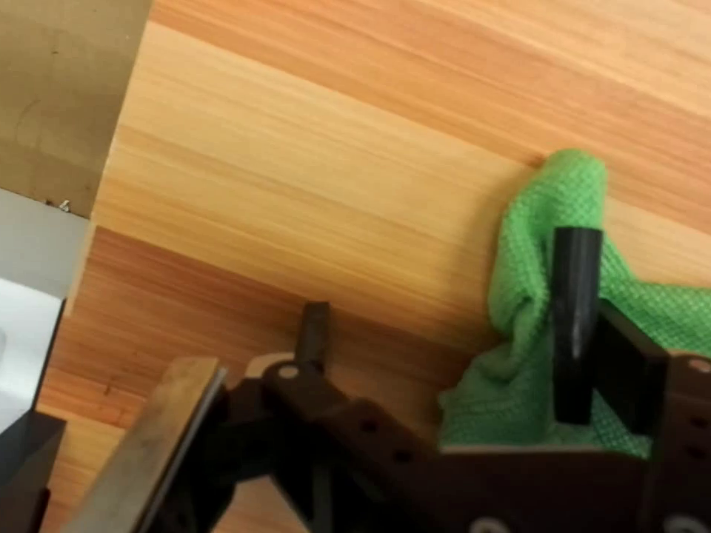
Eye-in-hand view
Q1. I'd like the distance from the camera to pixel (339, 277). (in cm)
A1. 16.7

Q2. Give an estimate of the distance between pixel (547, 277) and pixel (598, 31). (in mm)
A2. 72

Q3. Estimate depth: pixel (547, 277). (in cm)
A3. 15.1

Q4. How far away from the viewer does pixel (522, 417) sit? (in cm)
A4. 15.6

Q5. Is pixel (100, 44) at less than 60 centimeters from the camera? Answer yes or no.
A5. Yes

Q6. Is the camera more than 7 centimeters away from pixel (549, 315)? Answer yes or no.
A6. Yes

